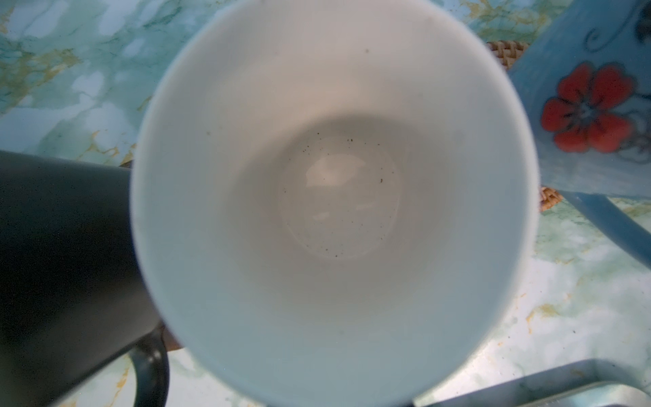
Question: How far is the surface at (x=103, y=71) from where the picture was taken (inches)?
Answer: 6.0 inches, roughly.

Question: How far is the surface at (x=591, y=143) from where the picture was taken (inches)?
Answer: 2.8 inches, roughly.

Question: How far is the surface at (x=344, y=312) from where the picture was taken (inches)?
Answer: 3.1 inches, roughly.

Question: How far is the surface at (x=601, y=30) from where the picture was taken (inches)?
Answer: 2.4 inches, roughly.

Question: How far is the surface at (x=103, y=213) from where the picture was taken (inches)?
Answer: 2.9 inches, roughly.

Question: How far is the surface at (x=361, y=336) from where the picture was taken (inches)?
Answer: 2.6 inches, roughly.

